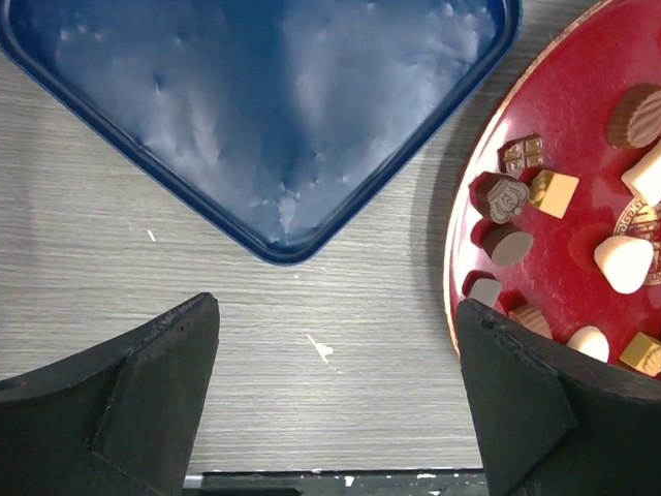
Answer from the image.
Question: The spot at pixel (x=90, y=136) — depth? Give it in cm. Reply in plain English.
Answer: Somewhere near 22.5 centimeters.

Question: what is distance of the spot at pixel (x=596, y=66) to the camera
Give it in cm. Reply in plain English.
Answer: It's about 23.4 centimeters away.

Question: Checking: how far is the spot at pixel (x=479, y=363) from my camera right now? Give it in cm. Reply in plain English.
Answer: It's roughly 12.1 centimeters from the lens.

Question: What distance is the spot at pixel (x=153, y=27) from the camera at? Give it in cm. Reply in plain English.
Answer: The depth is 21.0 centimeters.

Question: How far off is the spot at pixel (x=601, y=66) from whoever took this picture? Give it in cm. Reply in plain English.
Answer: The spot at pixel (x=601, y=66) sits about 23.4 centimeters away.

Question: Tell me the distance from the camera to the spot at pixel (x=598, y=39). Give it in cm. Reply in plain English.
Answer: Depth: 22.9 centimeters.

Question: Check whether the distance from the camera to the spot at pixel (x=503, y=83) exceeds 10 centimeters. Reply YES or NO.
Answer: YES

